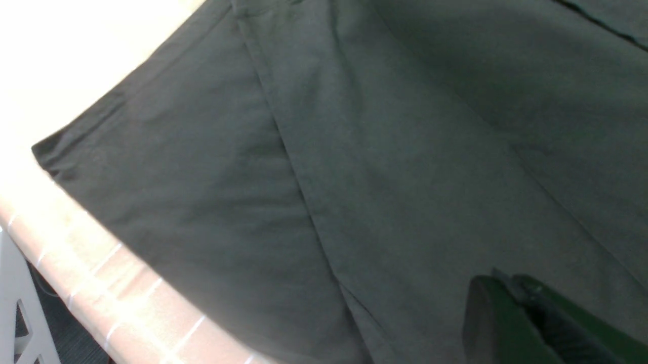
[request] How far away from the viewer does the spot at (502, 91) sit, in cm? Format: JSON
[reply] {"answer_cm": 39.4}
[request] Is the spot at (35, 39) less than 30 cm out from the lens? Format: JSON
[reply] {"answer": false}
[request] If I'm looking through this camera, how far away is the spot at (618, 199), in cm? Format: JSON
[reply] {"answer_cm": 34.6}
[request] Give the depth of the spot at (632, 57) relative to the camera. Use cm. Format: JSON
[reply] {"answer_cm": 39.2}
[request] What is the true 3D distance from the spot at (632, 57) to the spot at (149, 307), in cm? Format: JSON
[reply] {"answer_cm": 44.8}
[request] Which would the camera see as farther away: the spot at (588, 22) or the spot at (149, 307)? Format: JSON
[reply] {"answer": "spot at (588, 22)"}
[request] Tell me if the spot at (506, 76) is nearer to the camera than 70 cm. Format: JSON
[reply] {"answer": true}
